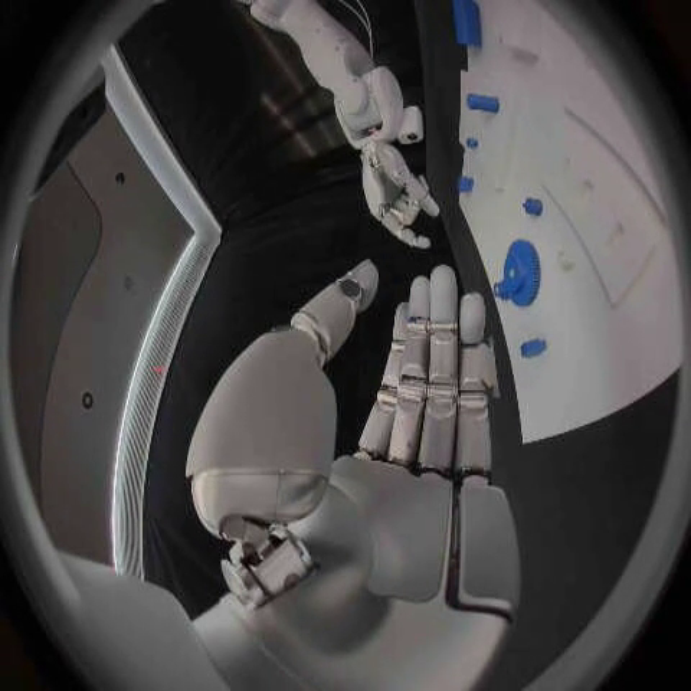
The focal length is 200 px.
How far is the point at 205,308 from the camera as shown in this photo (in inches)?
47.28

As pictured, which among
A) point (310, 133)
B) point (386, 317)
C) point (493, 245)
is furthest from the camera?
point (310, 133)

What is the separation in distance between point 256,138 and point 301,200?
0.522m

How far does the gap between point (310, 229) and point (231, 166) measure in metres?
0.899

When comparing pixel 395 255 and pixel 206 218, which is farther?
pixel 206 218

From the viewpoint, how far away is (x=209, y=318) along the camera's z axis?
113.7 centimetres

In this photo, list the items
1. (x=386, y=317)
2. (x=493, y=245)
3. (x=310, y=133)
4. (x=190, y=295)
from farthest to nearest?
1. (x=190, y=295)
2. (x=310, y=133)
3. (x=386, y=317)
4. (x=493, y=245)

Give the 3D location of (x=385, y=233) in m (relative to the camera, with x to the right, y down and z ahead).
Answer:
(0.180, -0.460, 0.927)

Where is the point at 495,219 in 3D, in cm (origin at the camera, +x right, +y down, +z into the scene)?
(21.0, -14.6, 21.3)

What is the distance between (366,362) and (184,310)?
149.4 centimetres

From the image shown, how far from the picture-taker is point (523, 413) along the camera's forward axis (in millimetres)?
174

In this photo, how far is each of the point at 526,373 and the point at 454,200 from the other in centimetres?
37.7

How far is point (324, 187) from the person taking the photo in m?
1.271

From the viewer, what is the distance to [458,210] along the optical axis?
372 mm

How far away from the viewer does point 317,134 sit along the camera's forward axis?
1018 millimetres

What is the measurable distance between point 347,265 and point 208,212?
4.838ft

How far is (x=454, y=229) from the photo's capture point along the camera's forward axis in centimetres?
42.4

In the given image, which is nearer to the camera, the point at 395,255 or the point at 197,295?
the point at 395,255

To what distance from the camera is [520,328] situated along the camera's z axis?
0.612 ft

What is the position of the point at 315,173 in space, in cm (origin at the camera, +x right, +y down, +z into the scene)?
(-24.9, -102.7, 122.5)

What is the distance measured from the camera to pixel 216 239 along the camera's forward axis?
1.507 metres

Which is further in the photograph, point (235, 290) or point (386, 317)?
point (235, 290)

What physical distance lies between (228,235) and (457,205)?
1884 mm
